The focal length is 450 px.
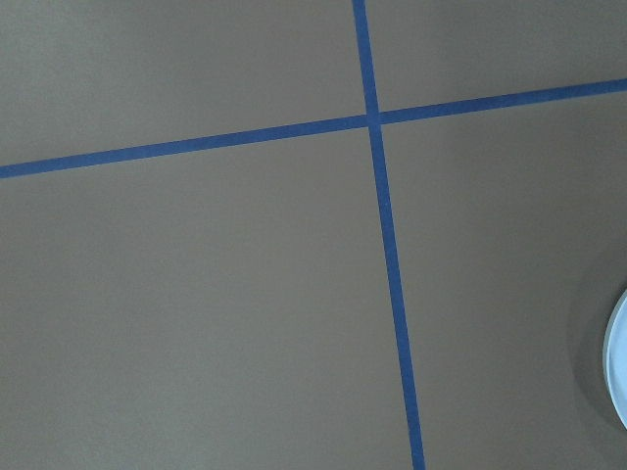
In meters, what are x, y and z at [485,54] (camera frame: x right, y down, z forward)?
(0.137, -0.146, 0.363)

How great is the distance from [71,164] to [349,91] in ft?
0.774

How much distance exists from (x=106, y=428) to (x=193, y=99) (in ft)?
0.933

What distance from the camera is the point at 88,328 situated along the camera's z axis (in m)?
0.379

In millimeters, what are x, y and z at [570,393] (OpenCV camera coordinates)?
(209, 127, 369)

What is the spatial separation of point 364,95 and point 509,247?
16.9 cm

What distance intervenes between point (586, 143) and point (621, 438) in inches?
9.53

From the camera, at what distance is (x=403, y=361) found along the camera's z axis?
1.223 ft

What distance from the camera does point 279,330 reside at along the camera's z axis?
0.375 metres

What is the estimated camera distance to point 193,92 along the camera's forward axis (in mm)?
371

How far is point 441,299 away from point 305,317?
112 mm

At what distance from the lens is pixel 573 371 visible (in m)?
0.368

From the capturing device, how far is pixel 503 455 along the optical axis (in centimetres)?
37.3

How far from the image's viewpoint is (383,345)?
1.222 feet

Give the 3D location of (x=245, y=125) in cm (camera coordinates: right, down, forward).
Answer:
(-5.5, -9.1, 37.0)

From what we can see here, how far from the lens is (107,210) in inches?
14.79

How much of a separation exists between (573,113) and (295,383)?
0.313 m

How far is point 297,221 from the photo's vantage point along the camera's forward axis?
37.1 cm
